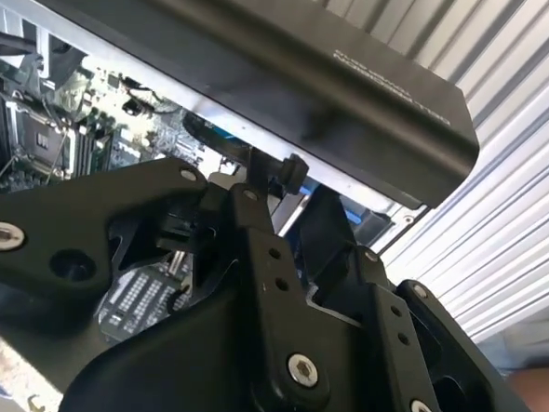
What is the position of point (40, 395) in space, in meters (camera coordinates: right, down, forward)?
(-0.041, 0.033, 0.064)

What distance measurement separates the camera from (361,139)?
6.26 inches

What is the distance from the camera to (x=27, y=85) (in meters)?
0.382

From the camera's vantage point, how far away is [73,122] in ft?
1.305

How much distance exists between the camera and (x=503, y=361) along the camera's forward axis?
2.380 feet

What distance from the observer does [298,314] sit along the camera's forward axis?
75mm

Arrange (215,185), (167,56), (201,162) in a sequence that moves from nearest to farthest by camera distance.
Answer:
(215,185) < (167,56) < (201,162)

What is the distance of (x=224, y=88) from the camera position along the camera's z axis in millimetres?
159

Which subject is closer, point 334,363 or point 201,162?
point 334,363

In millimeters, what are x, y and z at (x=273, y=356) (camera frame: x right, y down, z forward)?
(0, 26, 63)

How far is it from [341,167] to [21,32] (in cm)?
23.4

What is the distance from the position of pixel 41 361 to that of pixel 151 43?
13.1 centimetres

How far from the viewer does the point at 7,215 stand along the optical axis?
0.068m

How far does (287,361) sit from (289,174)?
0.097 meters

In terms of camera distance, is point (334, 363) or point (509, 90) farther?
point (509, 90)

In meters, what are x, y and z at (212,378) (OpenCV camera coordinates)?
(-0.011, 0.030, 0.063)

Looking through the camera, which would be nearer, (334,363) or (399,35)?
(334,363)

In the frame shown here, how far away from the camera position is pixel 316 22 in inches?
6.78

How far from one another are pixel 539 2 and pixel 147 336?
1.057 feet

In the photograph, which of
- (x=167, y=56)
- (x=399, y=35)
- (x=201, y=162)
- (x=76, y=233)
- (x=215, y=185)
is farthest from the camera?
(x=201, y=162)

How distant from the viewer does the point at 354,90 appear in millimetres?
153

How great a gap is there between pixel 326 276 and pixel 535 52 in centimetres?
26.9

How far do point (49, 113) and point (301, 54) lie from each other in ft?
1.104
